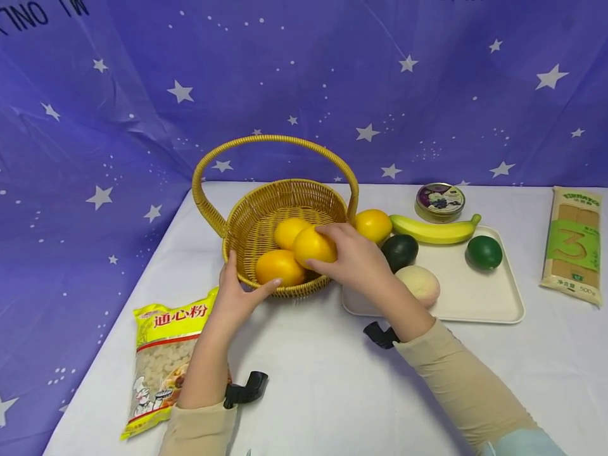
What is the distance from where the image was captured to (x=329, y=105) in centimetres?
55.6

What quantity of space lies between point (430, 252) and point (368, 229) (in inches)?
5.14

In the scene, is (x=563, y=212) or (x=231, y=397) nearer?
(x=231, y=397)

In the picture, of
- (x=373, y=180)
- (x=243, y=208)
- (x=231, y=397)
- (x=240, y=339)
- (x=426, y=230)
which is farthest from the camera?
(x=373, y=180)

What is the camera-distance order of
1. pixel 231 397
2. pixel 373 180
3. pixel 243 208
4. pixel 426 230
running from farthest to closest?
pixel 373 180
pixel 243 208
pixel 426 230
pixel 231 397

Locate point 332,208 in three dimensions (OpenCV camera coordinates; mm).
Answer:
(59, -44, 609)

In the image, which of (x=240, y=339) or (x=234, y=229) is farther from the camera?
(x=234, y=229)

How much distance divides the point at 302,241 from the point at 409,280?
0.600ft

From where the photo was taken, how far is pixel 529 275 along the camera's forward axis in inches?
19.52

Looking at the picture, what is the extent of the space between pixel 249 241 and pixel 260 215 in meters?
0.070

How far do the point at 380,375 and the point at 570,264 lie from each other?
15.79 inches

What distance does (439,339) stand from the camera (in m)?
0.329

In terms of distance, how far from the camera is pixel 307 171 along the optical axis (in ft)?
2.239

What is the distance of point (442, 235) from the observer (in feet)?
1.786

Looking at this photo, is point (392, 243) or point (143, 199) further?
point (143, 199)

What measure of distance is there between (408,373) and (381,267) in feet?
0.657

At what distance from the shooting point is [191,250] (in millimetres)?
624

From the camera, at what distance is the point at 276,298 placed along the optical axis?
0.537 meters

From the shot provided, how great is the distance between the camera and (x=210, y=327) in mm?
410

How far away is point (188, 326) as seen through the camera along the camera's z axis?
1.566 feet

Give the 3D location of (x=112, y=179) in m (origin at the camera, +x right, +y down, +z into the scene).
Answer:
(-0.309, -0.087, 0.519)

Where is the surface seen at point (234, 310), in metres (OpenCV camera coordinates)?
(-0.095, 0.126, 0.423)

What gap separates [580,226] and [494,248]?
21.0 cm
